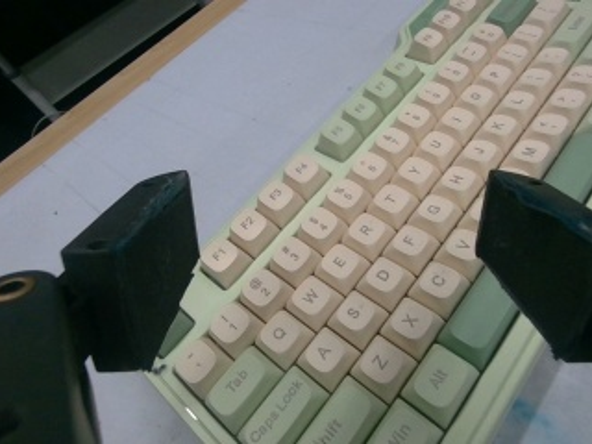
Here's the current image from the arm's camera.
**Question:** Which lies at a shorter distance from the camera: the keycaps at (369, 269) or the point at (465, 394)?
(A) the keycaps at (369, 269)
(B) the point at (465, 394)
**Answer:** B

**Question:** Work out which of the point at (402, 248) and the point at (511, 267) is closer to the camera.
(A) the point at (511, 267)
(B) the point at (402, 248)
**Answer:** A

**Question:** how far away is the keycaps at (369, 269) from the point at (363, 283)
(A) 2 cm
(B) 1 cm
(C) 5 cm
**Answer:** B

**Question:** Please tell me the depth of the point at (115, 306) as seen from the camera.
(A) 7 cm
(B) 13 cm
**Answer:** A

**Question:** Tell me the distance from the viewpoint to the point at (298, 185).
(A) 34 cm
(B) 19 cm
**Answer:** B

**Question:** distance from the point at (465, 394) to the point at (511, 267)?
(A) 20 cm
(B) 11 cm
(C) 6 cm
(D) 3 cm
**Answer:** C

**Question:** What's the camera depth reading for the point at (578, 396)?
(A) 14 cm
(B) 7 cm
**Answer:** A

